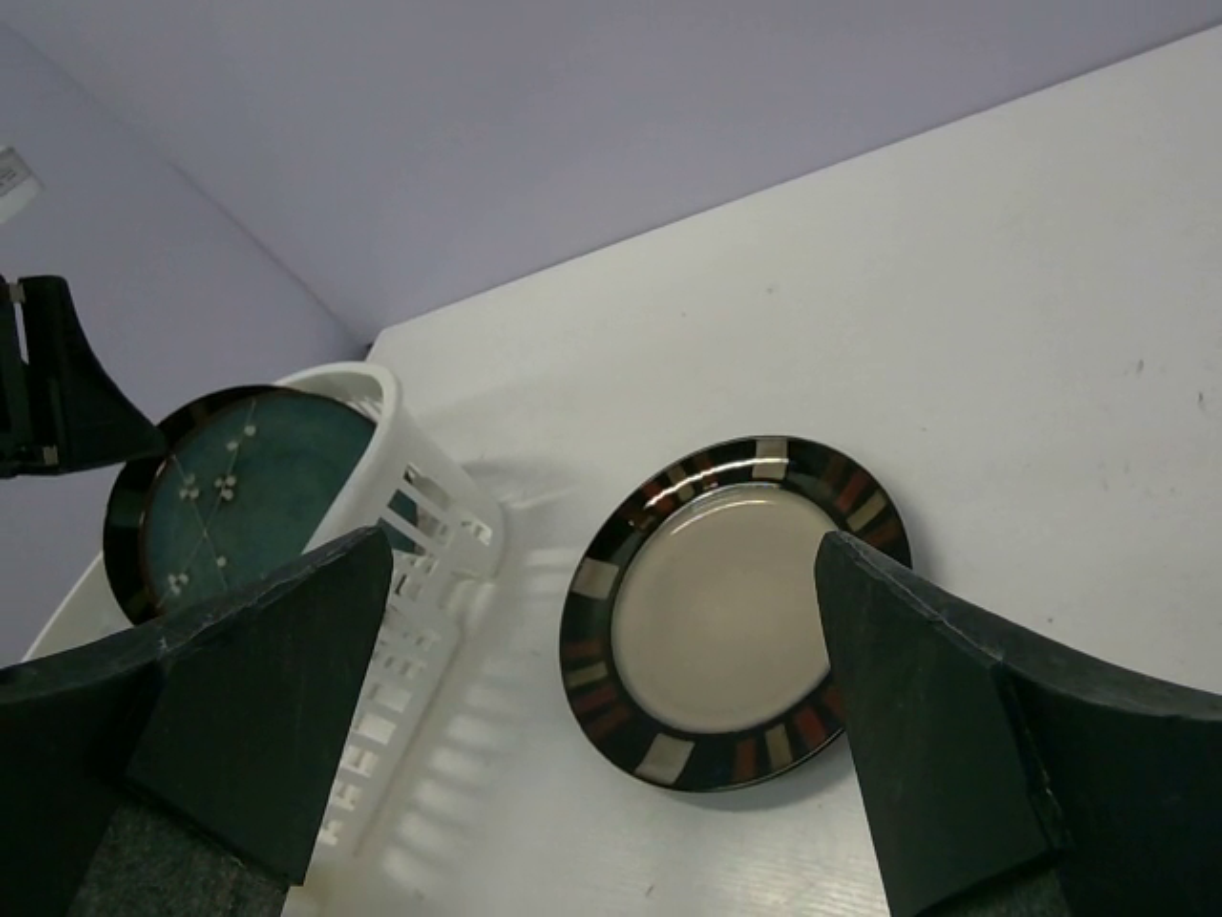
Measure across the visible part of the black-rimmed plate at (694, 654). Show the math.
Physical span: about 22.0 cm
Edges: (655, 783), (795, 438)
Span in pixels = sqrt((795 - 655)^2 + (783 - 438)^2) = 372 px
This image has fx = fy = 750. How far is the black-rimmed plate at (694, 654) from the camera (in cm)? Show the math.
Distance from the camera = focal length * physical span / span in pixels = 750 * 22.0 / 372 = 44.4 cm
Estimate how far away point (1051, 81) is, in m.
0.585
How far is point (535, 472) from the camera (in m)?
0.638
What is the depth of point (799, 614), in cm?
42.0
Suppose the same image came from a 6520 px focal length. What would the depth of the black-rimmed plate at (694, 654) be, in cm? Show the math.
Distance from the camera = focal length * physical span / span in pixels = 6520 * 22.0 / 372 = 385.6 cm
